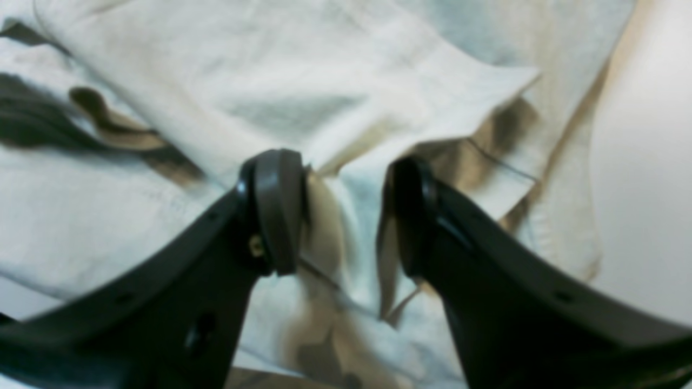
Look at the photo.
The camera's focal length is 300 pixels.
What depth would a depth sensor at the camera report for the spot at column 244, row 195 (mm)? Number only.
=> 83
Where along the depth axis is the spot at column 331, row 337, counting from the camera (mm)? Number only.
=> 115
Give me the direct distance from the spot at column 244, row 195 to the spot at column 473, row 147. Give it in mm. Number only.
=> 85
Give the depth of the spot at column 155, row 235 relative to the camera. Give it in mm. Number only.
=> 114
